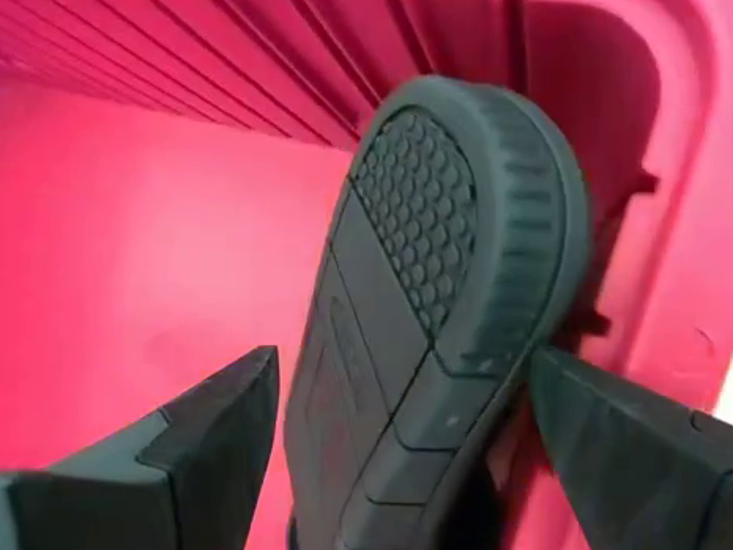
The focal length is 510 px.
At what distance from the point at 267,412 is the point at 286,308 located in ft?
0.846

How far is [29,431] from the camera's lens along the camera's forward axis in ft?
1.335

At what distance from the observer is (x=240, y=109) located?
30.9 centimetres

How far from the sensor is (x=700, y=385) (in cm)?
10.0

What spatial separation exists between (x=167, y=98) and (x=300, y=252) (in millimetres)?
137

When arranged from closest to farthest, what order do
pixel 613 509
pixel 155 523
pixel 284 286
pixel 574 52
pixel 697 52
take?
pixel 155 523 → pixel 613 509 → pixel 697 52 → pixel 574 52 → pixel 284 286

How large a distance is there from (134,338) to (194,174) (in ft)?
0.436

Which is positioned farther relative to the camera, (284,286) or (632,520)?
(284,286)

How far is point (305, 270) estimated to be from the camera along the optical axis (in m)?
0.345

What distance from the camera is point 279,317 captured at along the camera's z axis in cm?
34.8

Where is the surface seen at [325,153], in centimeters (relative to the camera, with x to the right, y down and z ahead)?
(-2.8, -8.3, 34.8)

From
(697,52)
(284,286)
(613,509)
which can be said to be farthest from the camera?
(284,286)

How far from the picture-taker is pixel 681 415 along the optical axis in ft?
0.237

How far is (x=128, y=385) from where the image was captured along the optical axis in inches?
14.96

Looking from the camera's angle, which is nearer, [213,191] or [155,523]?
[155,523]

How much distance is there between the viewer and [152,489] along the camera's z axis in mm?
53

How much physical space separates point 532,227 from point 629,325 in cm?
3.2

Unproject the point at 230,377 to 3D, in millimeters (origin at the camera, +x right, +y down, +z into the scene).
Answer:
(-23, 17, 86)

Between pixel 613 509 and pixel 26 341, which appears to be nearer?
pixel 613 509

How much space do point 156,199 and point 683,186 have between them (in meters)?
0.367

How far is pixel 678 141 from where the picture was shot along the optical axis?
10.9cm

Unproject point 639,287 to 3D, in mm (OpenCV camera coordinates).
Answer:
(58, 3, 108)
